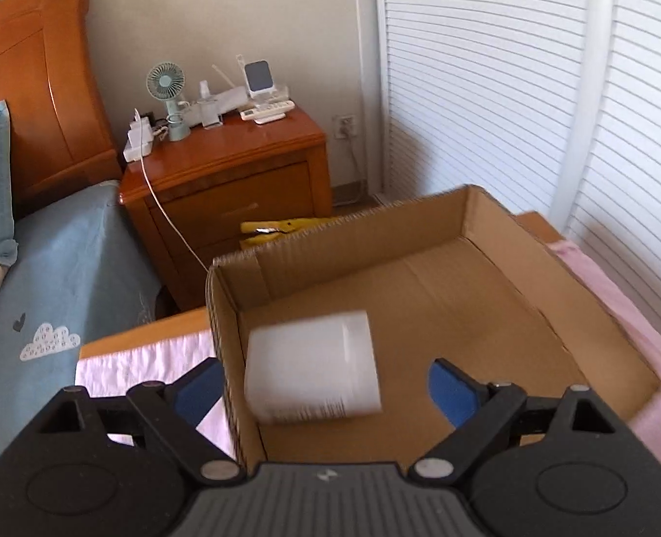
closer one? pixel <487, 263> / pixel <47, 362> Pixel <487, 263>.
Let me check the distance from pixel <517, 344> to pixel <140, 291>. Approx. 0.713 m.
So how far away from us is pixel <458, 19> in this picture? Approx. 0.636 m.
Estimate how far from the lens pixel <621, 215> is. Approx. 0.423 m.
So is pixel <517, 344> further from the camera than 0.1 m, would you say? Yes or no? Yes.
